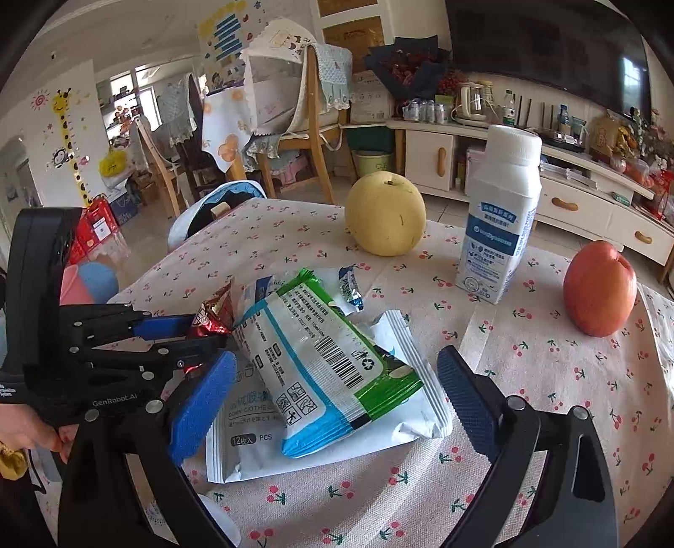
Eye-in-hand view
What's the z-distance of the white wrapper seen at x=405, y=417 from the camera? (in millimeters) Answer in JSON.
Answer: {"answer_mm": 114}
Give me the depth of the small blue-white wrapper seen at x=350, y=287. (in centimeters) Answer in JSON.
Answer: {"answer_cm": 17.5}
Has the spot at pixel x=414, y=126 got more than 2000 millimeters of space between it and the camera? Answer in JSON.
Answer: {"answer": false}
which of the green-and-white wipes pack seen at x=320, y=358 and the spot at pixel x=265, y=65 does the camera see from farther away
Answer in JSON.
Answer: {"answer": "spot at pixel x=265, y=65"}
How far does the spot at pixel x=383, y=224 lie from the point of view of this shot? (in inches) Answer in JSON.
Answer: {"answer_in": 8.6}
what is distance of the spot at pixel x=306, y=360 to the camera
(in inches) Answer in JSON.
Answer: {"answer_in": 4.7}
